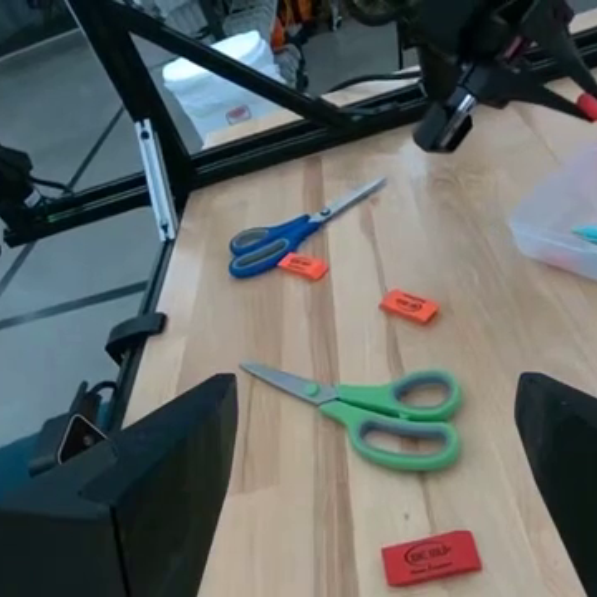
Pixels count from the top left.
> Suppose the picture is spun 180°: on which side of the blue scissors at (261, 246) does the orange eraser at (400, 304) land, right or left?
left
> With only leftward moves allowed in the camera's view, which of the orange eraser or the blue scissors should be moved to close the gap between them?
the orange eraser
